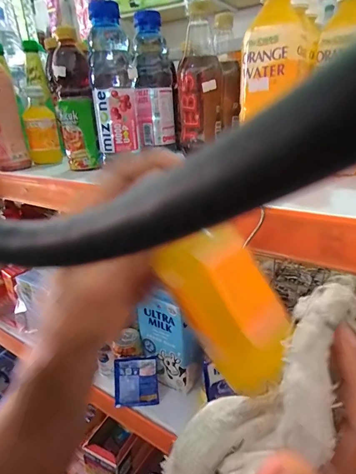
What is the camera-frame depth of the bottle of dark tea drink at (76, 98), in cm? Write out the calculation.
Opposite edges: (64, 25), (83, 170)
Physical size across the view ≈ 21.4 cm
Apparent size = √((83 - 64)² + (170 - 25)²) = 146 px
Focal length ≈ 330 px
Depth = focal length × physical size / apparent size = 330 × 21.4 / 146 = 48.4 cm
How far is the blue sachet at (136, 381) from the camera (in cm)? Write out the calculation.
Opposite edges: (136, 357), (136, 406)
Physical size across the view ≈ 8.5 cm
Apparent size = 406 - 357 = 49 px
Depth = focal length × physical size / apparent size = 330 × 8.5 / 49 = 57.2 cm
